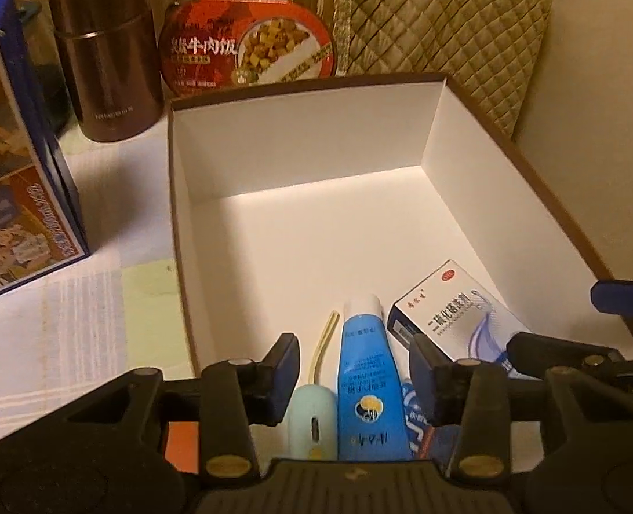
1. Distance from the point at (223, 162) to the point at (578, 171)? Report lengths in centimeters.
Straight line: 69.1 centimeters.
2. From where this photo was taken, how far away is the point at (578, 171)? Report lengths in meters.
It's about 0.718 meters away.
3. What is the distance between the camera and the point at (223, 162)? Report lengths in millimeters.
It's 365 millimeters away.
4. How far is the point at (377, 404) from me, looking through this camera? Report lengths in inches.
I'd estimate 10.3 inches.
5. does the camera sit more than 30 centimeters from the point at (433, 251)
yes
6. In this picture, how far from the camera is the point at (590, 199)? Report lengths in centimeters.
It's roughly 70.7 centimeters from the lens.
